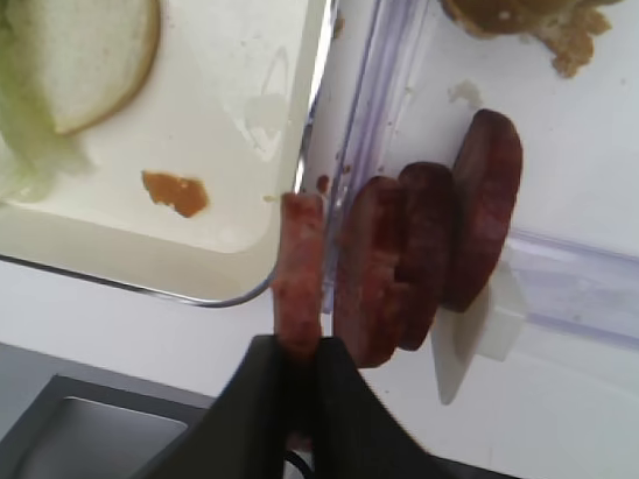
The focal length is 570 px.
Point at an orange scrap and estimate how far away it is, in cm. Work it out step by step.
Pixel: (174, 191)
Endpoints: (144, 188), (208, 201)
Apparent span = √((208 − 144)² + (201 − 188)²) = 65 px
Actual span ≈ 2.5 cm
Depth = focal length × actual span ÷ apparent span = 570 × 2.5 ÷ 65 = 21.9 cm
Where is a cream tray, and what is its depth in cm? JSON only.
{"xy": [239, 68], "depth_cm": 19.2}
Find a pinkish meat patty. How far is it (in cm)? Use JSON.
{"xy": [302, 270], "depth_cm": 11.6}
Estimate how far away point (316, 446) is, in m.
0.109
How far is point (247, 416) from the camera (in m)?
0.086
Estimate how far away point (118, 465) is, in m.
0.457
